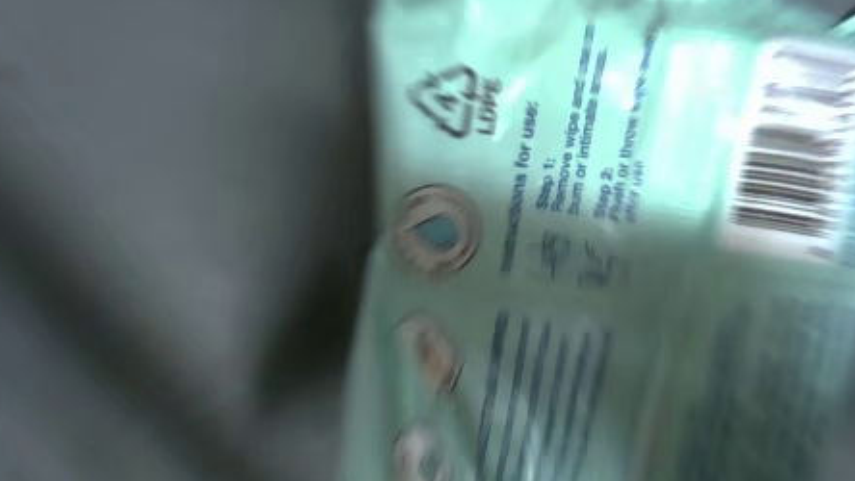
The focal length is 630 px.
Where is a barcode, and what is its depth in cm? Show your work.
Position in the image: (786, 204)
Edges: (777, 253), (822, 44)
Size in the image = sqrt((822 - 777)^2 + (253 - 44)^2) = 214 px
True size ≈ 2.8 cm
Distance from the camera = focal length * true size / size in the image = 630 * 2.8 / 214 = 8.2 cm
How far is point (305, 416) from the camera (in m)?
0.118
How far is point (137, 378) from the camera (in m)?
0.115
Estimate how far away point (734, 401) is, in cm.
8.8
